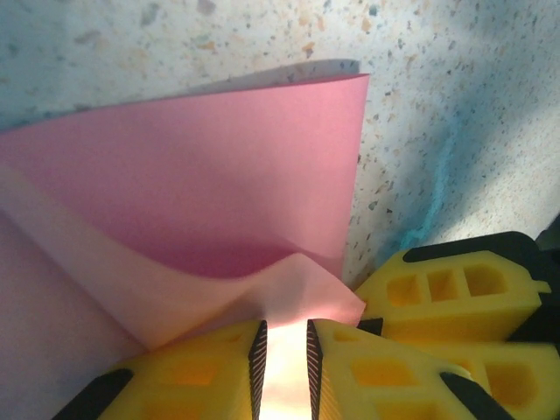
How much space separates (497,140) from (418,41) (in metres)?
0.10

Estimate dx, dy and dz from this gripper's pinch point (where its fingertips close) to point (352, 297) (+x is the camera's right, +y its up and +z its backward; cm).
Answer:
(2.1, 0.7, -1.2)

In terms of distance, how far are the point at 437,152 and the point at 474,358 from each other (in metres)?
0.07

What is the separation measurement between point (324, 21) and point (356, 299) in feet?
0.26

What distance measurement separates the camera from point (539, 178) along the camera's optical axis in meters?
0.26

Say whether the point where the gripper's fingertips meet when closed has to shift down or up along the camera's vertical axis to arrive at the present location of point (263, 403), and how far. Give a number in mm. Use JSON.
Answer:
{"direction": "down", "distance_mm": 28}

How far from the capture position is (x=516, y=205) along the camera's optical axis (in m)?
0.24

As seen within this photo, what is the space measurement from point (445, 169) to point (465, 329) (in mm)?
64

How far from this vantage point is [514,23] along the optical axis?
0.416 feet

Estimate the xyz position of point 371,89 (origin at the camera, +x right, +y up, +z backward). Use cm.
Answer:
(2.3, 3.0, -8.6)

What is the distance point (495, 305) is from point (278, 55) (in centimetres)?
8.7

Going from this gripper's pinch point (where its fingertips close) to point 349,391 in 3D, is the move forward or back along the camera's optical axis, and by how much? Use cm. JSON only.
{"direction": "back", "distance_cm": 3.7}

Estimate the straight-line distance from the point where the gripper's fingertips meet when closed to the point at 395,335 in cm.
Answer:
3.8

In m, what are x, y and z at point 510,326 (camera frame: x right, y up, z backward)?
(0.066, -0.033, -0.096)

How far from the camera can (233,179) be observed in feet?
0.22

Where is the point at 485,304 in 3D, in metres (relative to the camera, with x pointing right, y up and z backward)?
(0.058, -0.027, -0.095)

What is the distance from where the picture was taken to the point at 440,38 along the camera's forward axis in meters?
0.10

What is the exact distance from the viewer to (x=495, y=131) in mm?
158

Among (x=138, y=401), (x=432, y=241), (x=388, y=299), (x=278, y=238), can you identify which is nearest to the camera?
(x=138, y=401)

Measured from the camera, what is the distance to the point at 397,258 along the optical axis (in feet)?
0.39

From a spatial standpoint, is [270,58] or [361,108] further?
[361,108]

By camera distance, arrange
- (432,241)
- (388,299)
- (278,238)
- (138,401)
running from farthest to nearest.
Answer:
(432,241), (388,299), (278,238), (138,401)

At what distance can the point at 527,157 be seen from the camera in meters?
0.21

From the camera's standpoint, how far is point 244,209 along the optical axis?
0.237ft

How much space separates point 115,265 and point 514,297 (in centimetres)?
10.0

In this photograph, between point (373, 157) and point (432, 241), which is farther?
point (432, 241)

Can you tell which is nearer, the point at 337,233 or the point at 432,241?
the point at 337,233
